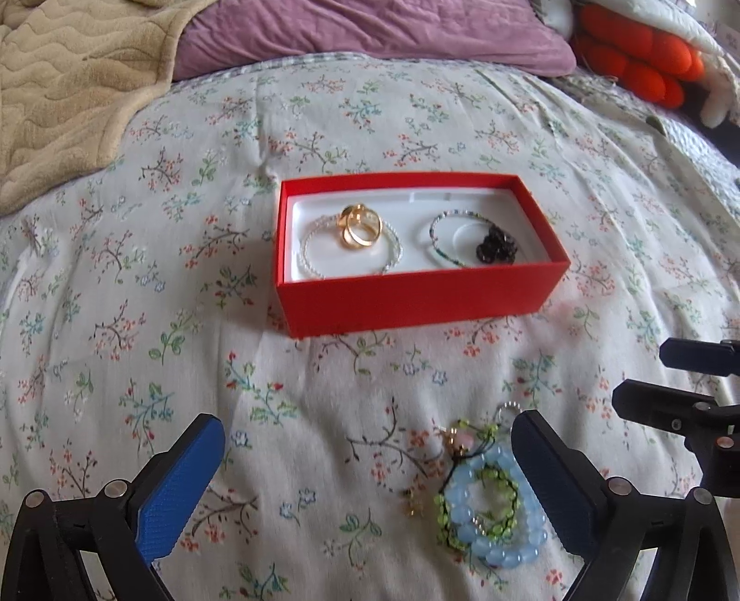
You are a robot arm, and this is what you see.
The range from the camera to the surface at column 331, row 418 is 187 millimetres.
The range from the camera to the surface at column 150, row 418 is 174 millimetres.
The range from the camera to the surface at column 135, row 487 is 61 millimetres.
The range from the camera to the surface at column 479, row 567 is 138 millimetres.
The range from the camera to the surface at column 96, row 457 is 156 millimetres.
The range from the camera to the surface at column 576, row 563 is 134 millimetres.
